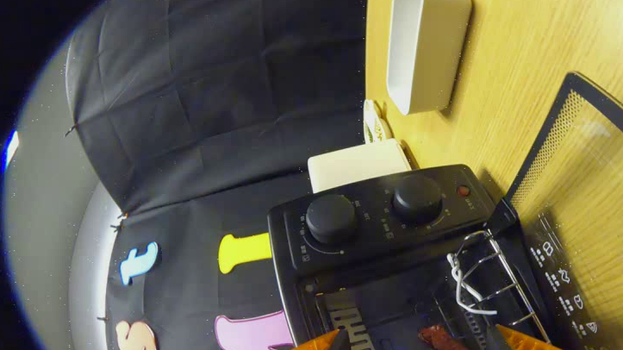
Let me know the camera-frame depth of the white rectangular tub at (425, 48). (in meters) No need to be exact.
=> Approx. 0.19 m
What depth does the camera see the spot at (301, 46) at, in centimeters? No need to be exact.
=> Approx. 97 cm
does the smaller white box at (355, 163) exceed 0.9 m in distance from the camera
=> No
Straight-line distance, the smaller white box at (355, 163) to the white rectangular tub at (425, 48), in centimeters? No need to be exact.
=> Approx. 24 cm
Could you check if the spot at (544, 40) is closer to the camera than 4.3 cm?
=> No
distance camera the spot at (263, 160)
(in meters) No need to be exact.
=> Approx. 1.19 m
